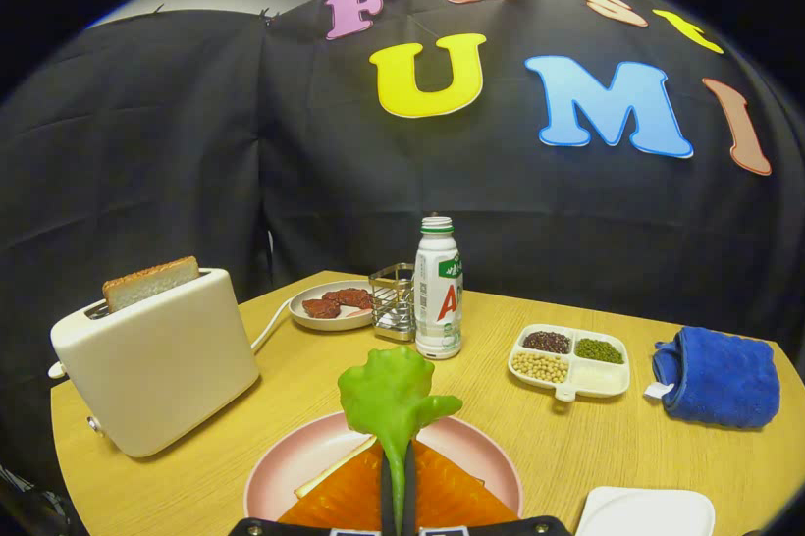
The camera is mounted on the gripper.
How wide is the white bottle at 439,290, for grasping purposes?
about 2.3 inches
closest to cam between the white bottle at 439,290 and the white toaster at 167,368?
the white toaster
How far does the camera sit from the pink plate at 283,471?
about 8.8 inches
